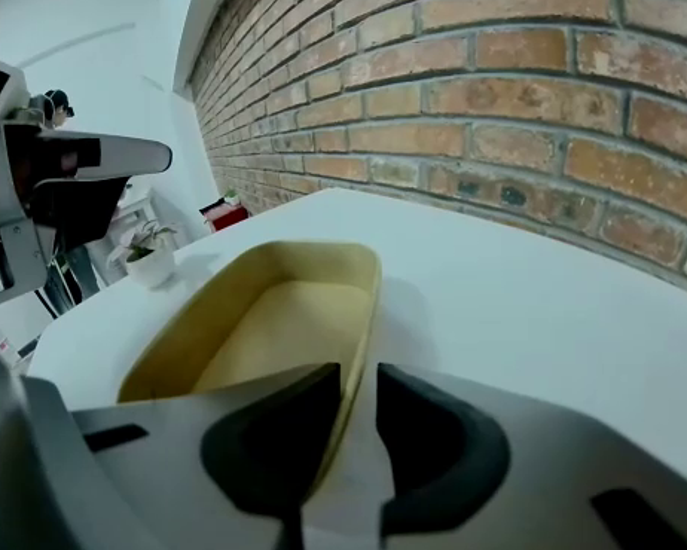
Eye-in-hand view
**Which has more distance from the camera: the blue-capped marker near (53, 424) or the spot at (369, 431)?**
I can't spot any blue-capped marker.

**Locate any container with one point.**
(269, 324)

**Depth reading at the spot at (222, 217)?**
114.1 centimeters

